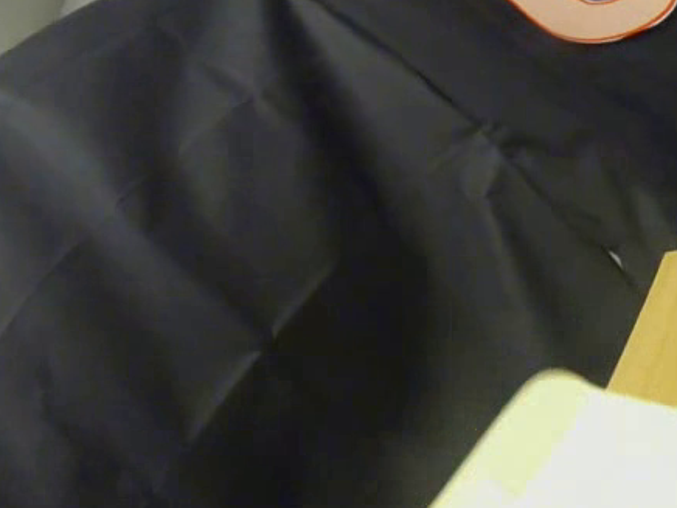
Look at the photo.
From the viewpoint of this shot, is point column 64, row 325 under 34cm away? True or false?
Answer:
False
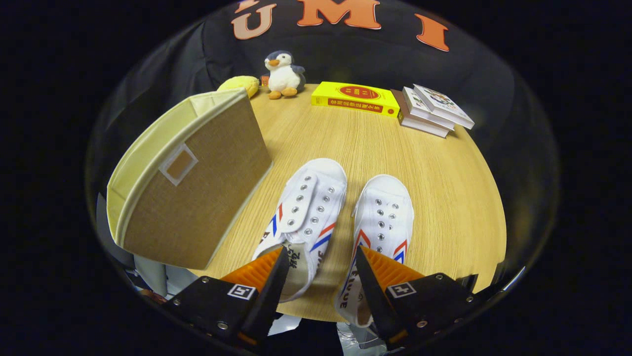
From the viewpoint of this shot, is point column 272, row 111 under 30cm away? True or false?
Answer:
False
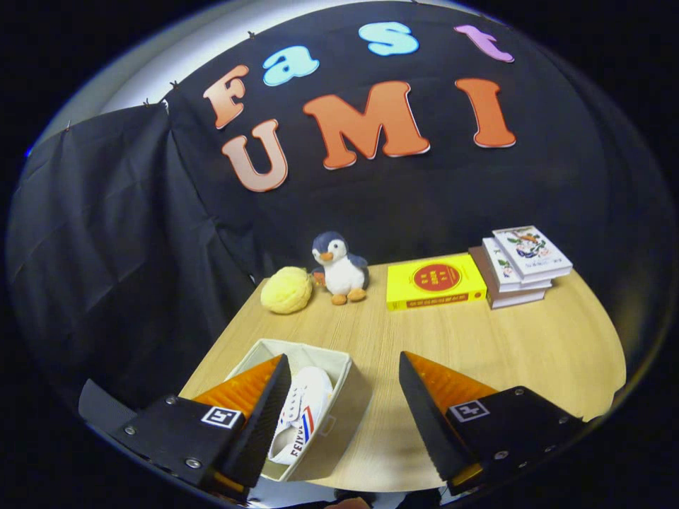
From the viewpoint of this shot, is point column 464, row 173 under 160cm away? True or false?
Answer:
True
